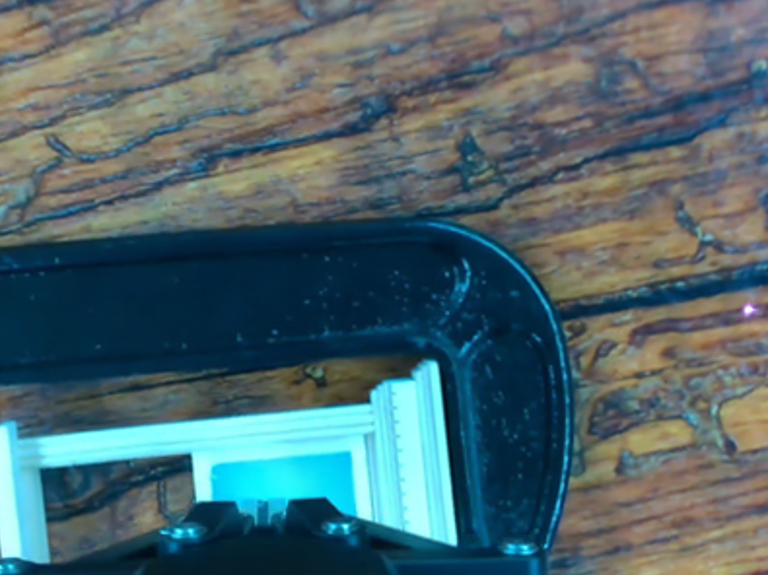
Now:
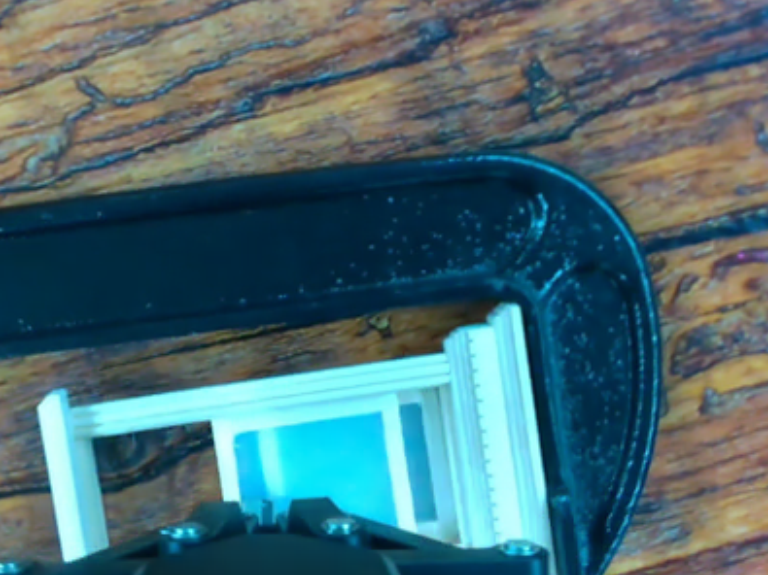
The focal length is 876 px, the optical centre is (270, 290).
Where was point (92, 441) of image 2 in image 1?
[39, 472]
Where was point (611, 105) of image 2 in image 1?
[538, 180]
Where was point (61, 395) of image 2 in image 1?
[9, 427]
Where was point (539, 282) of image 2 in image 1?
[459, 341]
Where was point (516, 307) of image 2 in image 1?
[435, 364]
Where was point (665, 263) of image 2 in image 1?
[585, 328]
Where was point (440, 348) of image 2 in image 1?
[367, 399]
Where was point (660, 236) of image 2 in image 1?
[581, 303]
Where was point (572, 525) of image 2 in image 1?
hidden
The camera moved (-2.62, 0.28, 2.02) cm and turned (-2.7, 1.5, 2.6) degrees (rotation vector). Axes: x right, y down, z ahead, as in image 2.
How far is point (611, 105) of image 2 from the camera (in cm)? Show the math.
Match in image 1: (538, 180)
Lens distortion: small
With the camera's turn undone = (538, 180) rotated by (2.7, -1.5, -2.6) degrees = (509, 127)
Shift in x = 509 - 611 = -102 px
Pixels from centre = 509 - 270 = 239 px
Depth = (focal length · move right - pixels from centre · move ahead) / shift = (876 · (-2.62) - 239 · 2.02) / (-102) = (-2295.12 - 482.78) / (-102) = -2777.9 / (-102) = 27.2 cm
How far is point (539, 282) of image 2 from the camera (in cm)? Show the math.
Match in image 1: (459, 341)
Lens distortion: small
With the camera's turn undone = (459, 341) rotated by (2.7, -1.5, -2.6) degrees = (436, 291)
Shift in x = 436 - 539 = -103 px
Pixels from centre = 436 - 270 = 166 px
Depth = (focal length · move right - pixels from centre · move ahead) / shift = (876 · (-2.62) - 166 · 2.02) / (-103) = (-2295.12 - 335.32) / (-103) = -2630.44 / (-103) = 25.5 cm
